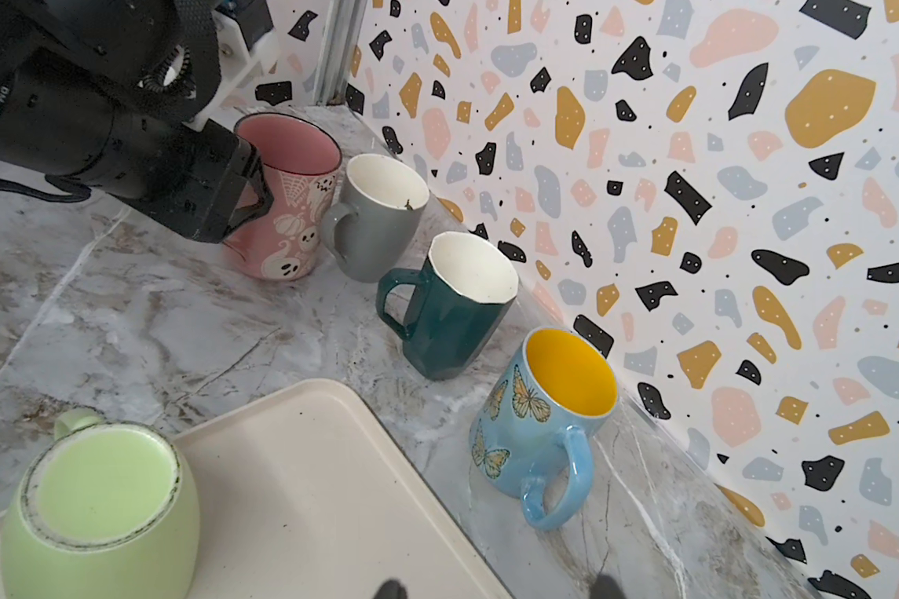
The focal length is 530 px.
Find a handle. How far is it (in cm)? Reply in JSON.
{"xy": [575, 443], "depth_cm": 37.4}
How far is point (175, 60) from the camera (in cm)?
24.8
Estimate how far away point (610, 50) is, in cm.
55.7
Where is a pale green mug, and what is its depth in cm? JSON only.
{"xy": [104, 515], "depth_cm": 22.4}
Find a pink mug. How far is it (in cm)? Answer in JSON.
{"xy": [272, 246], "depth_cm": 46.1}
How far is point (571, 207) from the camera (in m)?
0.631
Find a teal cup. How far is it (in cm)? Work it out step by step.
Pixel: (476, 305)
Endpoints: (402, 343), (497, 249)
Size in the image = √((497 − 402)² + (343 − 249)²) = 134 px
Real size ≈ 11.7 cm
Depth = focal length × real size / size in the image = 530 × 11.7 / 134 = 46.3 cm
